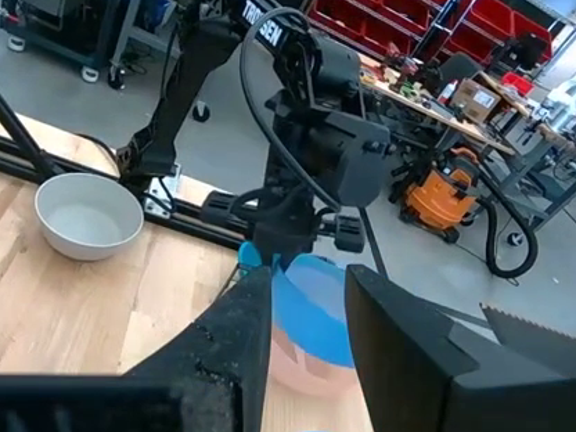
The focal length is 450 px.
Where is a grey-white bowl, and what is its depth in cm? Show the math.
Pixel: (89, 211)
Opposite edges: (38, 216), (141, 216)
Apparent span = 141 - 38 = 103 px
Real span ≈ 16.3 cm
Depth = focal length × real span / apparent span = 450 × 16.3 / 103 = 71.2 cm
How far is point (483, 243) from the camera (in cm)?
360.8
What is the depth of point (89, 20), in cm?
290.2
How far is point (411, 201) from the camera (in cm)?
336.3
